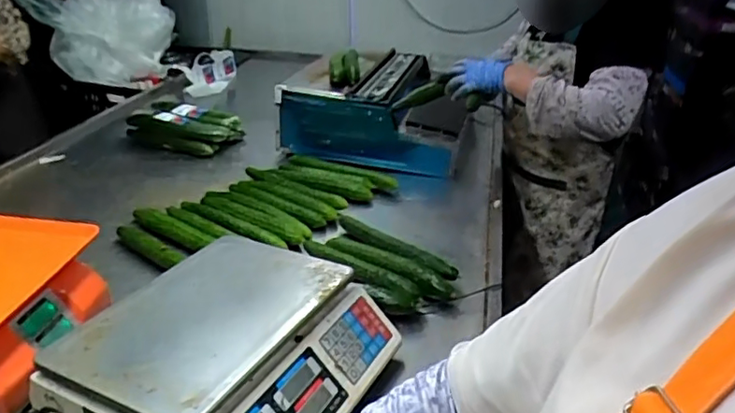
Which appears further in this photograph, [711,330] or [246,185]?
[246,185]

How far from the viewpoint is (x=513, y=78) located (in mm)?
1164

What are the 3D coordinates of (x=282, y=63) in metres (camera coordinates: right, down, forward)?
(-0.291, -0.493, 2.039)

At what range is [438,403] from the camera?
1.363 ft

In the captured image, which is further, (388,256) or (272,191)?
(272,191)

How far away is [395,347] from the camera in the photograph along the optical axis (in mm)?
789

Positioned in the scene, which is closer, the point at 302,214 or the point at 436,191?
the point at 302,214

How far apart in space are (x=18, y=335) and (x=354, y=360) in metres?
0.408

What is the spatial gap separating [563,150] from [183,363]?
35.05 inches

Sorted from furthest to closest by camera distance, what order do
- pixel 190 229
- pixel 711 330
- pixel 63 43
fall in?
pixel 63 43
pixel 190 229
pixel 711 330

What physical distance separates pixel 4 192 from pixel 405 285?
2.894ft

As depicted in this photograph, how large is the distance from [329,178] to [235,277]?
1.618 feet

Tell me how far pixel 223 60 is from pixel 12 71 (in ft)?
1.856

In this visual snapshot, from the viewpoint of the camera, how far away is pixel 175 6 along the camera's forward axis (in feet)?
6.548

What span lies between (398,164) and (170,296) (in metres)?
0.700

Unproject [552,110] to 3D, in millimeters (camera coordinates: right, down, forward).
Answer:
(342, -178, 1099)

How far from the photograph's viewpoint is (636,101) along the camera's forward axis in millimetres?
1069

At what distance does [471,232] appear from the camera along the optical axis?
1.115 metres

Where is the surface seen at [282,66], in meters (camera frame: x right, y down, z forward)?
(-0.289, -0.478, 2.025)

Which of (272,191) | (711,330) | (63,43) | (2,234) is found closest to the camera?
(711,330)

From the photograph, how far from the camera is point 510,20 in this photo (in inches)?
74.47

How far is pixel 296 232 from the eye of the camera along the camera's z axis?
42.13 inches

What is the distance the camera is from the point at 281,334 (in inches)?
26.97
